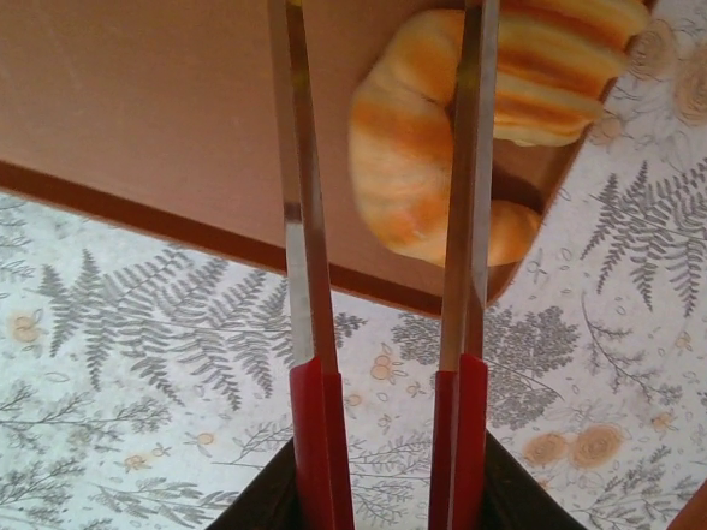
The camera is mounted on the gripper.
> Would moving the gripper right in the camera's view bring it closer to the ridged loaf at (558, 72)?
yes
> Suppose the image is rotated 180 degrees. Which of the ridged loaf at (558, 72) or the croissant at (408, 180) would end up nearer the top edge?
the croissant
> After a horizontal flip of the picture, would the croissant at (408, 180) sit further to the left or right than the ridged loaf at (558, 72)?
right
